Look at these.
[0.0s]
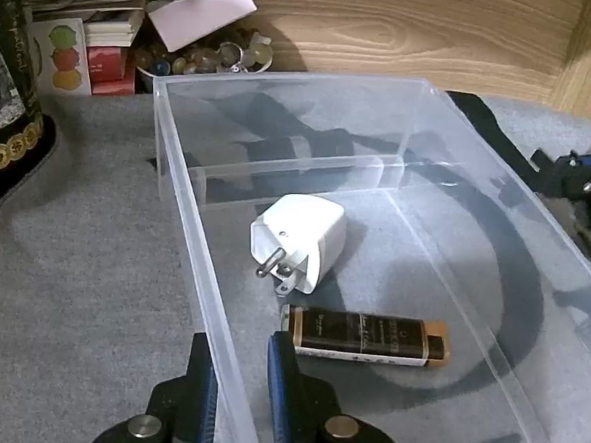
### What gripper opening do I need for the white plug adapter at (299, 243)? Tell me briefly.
1.8 in wide.

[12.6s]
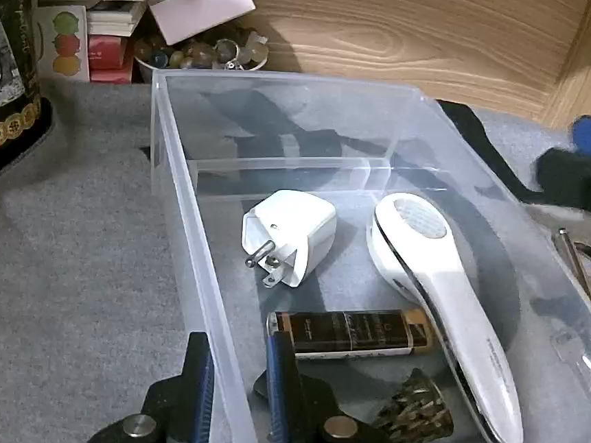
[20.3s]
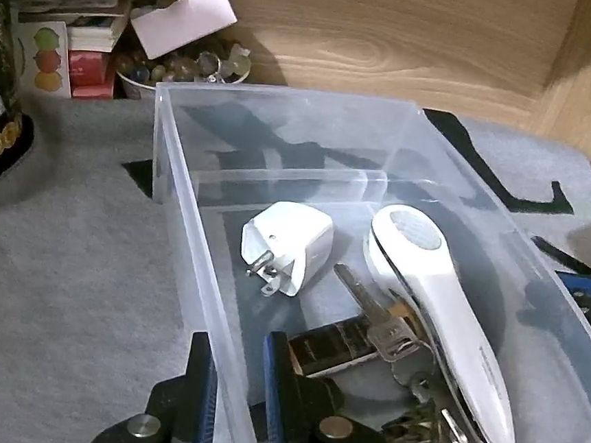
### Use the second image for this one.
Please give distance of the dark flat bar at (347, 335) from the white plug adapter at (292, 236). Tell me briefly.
Roughly 2.0 in.

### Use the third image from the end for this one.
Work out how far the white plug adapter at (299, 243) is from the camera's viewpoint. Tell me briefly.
About 7.2 in from the camera.

